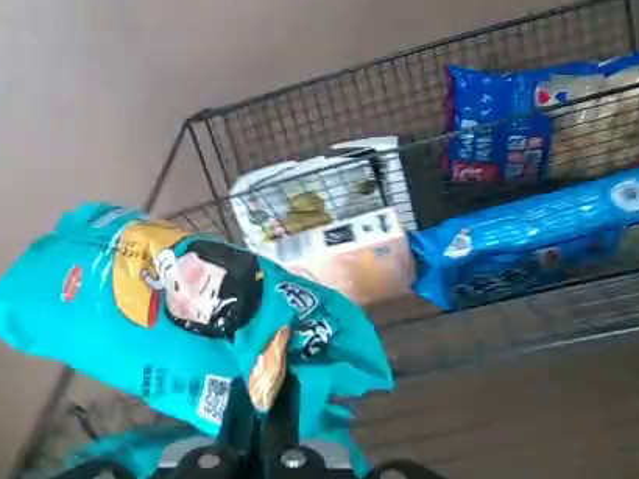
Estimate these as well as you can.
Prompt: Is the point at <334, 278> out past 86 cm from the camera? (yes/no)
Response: no

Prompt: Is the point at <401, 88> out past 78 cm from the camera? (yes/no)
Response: no

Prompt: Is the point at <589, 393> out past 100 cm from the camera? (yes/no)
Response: no

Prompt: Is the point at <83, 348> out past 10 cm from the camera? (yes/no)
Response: yes

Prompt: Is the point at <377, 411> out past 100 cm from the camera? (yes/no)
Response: no

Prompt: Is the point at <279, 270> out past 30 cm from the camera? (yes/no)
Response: no

